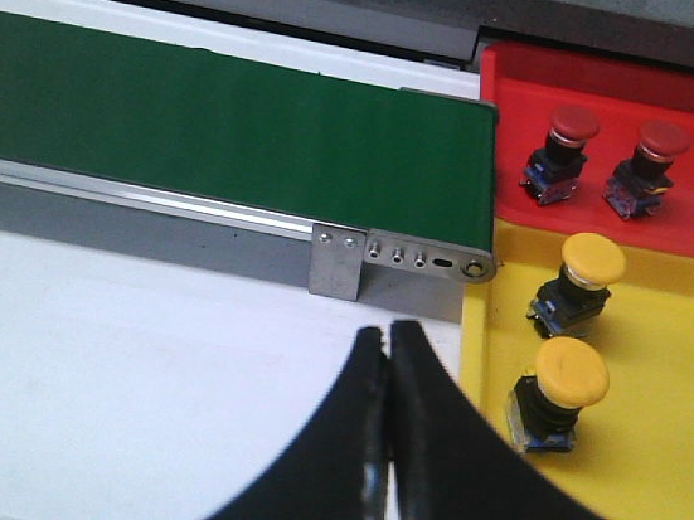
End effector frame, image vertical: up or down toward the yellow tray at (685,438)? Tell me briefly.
Down, in the camera frame.
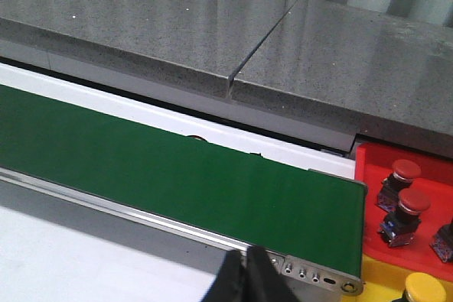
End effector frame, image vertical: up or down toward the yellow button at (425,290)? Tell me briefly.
Down, in the camera frame.
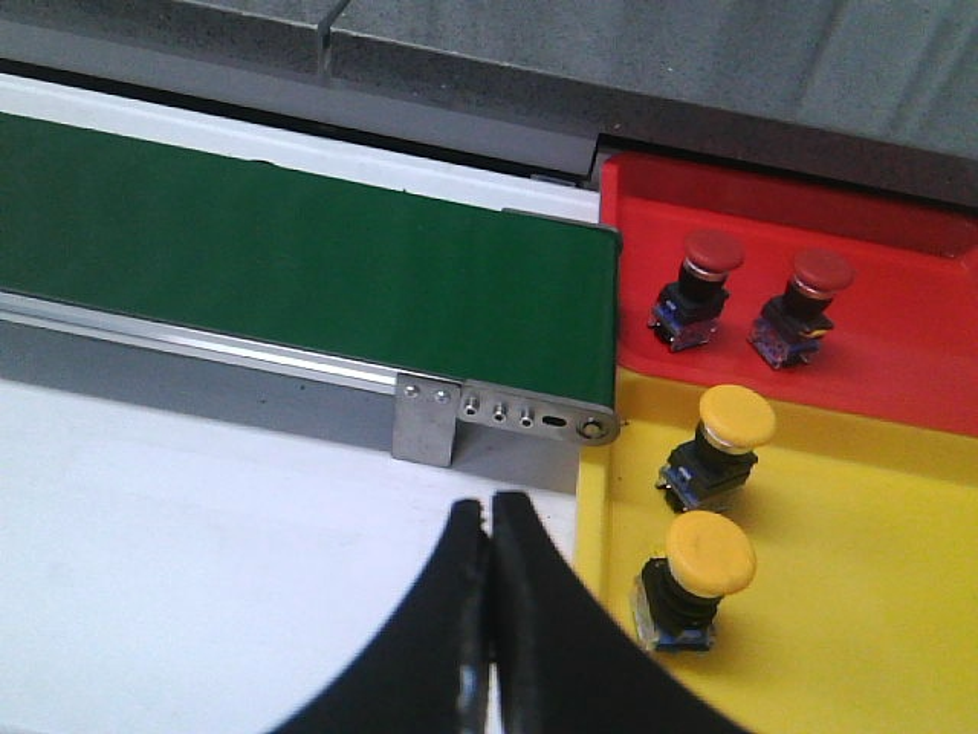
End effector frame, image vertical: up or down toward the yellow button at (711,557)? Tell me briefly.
Down, in the camera frame.
